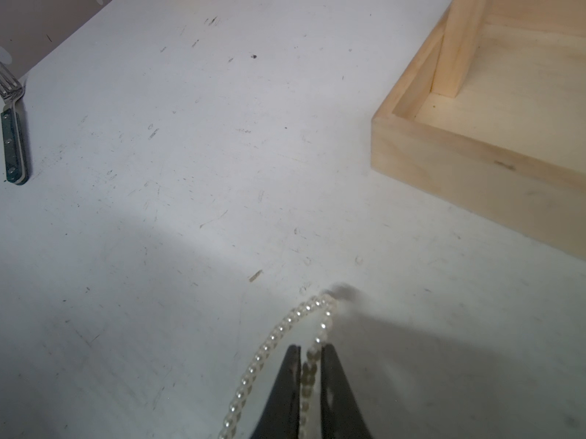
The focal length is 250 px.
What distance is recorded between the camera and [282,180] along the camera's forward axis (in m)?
0.161

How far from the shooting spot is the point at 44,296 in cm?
17.3

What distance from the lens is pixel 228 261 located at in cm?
14.7

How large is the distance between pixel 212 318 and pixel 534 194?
158 millimetres

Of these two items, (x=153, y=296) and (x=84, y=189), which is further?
(x=84, y=189)

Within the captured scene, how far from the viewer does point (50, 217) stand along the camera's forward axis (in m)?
0.205

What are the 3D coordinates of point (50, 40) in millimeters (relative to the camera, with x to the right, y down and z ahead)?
(-369, -256, 400)

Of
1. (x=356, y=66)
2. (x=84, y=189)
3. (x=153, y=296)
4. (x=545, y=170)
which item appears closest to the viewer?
(x=545, y=170)

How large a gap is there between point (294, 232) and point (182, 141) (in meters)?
0.126

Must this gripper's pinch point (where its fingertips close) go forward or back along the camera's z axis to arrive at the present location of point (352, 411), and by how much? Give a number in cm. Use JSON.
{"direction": "back", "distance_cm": 3.1}

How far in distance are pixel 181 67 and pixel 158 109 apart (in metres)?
0.053

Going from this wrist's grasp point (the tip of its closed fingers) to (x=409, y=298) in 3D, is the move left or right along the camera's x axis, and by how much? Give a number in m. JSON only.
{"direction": "right", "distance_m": 0.048}

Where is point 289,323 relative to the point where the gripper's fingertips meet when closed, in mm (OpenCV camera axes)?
(-9, -2, 27)

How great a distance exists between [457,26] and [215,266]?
0.582ft

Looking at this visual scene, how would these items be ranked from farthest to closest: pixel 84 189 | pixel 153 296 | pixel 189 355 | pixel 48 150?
pixel 48 150 → pixel 84 189 → pixel 153 296 → pixel 189 355

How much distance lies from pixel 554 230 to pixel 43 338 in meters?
0.275

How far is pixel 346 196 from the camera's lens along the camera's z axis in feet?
0.472

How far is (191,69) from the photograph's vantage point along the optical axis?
247 mm

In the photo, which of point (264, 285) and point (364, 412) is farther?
point (264, 285)

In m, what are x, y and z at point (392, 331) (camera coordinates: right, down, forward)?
(0.045, 0.048, 0.109)

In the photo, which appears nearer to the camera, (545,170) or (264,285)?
(545,170)

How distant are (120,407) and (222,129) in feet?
0.557

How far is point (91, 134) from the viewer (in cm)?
24.1

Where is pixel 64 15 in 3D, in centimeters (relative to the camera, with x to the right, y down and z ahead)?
(-35.2, -29.5, 40.3)

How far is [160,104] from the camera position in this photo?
23.4 centimetres

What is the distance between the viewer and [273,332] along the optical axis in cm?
12.3

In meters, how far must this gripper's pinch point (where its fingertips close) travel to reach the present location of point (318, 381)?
0.022
